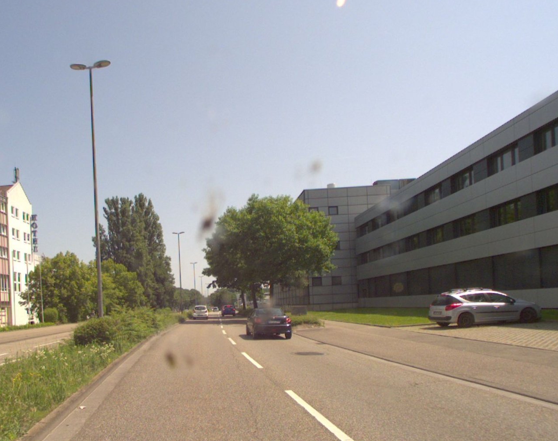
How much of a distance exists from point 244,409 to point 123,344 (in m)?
7.72

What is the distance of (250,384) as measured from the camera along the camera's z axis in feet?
25.6

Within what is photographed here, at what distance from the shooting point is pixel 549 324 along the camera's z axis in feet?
61.6

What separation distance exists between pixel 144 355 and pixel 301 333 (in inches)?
408

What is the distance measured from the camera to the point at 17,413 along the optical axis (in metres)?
4.47

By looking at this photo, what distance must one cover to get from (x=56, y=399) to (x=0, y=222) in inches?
2084

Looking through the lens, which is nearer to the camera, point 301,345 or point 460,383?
point 460,383

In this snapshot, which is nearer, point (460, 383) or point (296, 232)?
point (460, 383)

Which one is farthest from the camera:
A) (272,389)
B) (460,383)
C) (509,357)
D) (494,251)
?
(494,251)

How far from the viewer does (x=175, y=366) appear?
10.2m

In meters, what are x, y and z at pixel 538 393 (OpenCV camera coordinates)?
(3.95, 2.72, 7.37)

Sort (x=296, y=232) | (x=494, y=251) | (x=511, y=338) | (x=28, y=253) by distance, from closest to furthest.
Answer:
(x=511, y=338), (x=494, y=251), (x=296, y=232), (x=28, y=253)

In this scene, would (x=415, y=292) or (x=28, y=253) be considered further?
(x=28, y=253)

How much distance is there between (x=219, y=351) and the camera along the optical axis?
539 inches

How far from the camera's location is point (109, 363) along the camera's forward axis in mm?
9329

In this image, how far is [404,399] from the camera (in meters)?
6.82

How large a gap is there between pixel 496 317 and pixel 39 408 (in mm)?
18750

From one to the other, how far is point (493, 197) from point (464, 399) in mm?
26811

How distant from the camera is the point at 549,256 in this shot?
27.2 m

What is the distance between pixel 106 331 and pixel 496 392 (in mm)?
9797

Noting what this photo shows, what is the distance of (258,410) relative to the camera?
19.7 ft

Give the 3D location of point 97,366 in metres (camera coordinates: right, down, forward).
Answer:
(-3.80, 2.96, 8.07)

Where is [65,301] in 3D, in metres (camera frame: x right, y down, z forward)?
(-24.76, 8.77, 44.89)
